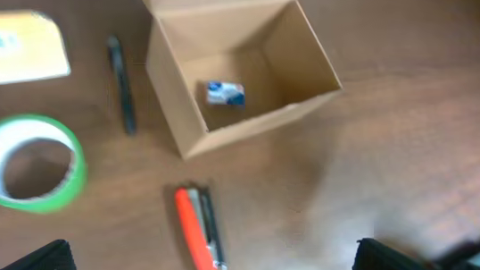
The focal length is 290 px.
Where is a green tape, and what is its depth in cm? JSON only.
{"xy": [17, 130], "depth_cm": 28.0}
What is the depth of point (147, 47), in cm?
39.2
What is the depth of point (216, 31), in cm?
36.2
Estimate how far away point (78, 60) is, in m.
0.356
